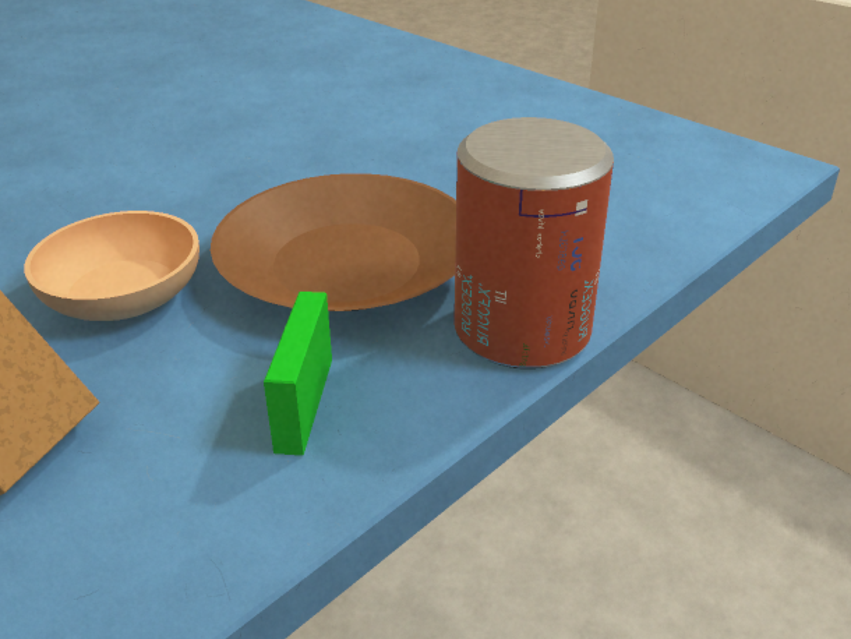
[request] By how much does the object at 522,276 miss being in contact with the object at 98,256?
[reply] 5.8 in
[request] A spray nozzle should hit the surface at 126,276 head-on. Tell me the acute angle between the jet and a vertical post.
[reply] 0°
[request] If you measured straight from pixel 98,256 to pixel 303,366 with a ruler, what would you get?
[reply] 8.0 in
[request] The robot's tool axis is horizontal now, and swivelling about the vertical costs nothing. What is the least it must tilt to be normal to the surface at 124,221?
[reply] 10°
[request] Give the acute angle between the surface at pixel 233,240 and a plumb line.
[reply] 56°
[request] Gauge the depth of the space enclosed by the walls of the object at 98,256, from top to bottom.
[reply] 1.0 in
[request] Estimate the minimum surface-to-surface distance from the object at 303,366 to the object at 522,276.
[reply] 2.6 in
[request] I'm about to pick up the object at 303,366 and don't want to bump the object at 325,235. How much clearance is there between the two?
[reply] 0.5 in
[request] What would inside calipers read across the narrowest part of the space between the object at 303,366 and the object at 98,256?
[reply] 3.2 in
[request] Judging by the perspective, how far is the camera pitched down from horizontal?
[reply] 37°
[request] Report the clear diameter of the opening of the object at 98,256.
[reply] 3.4 in
